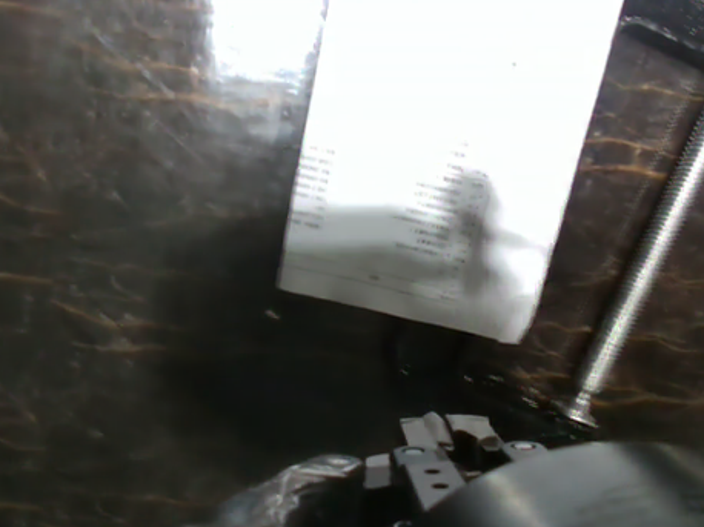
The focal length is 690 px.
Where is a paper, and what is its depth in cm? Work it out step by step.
Position in the image: (452, 151)
Endpoints: (307, 118), (573, 172)
Size in pixels = sqrt((573 - 307)^2 + (172 - 118)^2) = 271 px
Actual size ≈ 15.3 cm
Distance = focal length * actual size / size in pixels = 690 * 15.3 / 271 = 39.0 cm
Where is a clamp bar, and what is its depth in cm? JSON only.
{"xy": [666, 241], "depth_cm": 40.8}
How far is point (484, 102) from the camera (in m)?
0.389
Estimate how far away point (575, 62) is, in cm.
38.1
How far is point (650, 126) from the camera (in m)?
0.407
